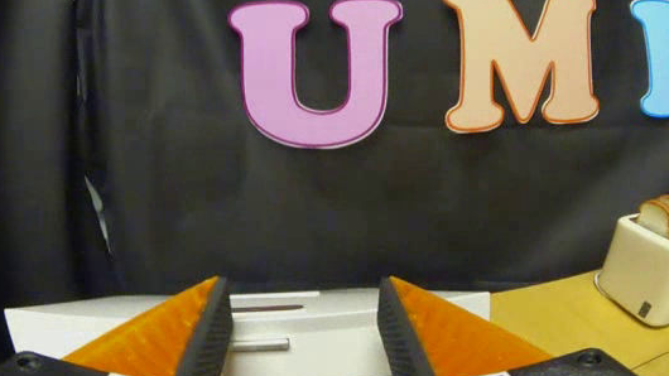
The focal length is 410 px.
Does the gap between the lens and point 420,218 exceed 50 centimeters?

Yes

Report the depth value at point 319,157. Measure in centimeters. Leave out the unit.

67.0

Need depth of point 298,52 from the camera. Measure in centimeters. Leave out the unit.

63.6

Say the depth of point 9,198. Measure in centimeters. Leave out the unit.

47.8

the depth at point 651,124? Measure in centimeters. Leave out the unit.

64.8

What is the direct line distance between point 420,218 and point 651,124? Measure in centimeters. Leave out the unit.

54.7

